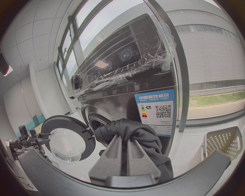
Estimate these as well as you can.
(1) How far is the surface at column 130, row 52 from where the picture was taken in centimeters? Round it. Tell me briefly.
Solution: Looks like 9cm.
(2) Any idea how far the surface at column 122, row 86 is from the surface at column 156, row 121 in centimeters? Round it. Tell me briefly.
Solution: About 10cm.
(3) What's the camera depth reading for the surface at column 126, row 77 in centimeters? Round it. Tell me briefly.
Solution: Close to 11cm.
(4) quick q: the surface at column 156, row 121 under 20cm from the cam?
Solution: yes
(5) Say the depth of the surface at column 122, row 86. (Unit: centimeters) Round it. Tell me briefly.
Solution: Its depth is about 13cm.
(6) Which is the closer of the two, the surface at column 152, row 61 or the surface at column 75, row 142? Tell me briefly.
Solution: Pretty sure it's the surface at column 152, row 61.
(7) Estimate the camera's range to the surface at column 89, row 143. (Unit: centimeters) Round it. Tell me briefly.
Solution: I'd say 43cm.
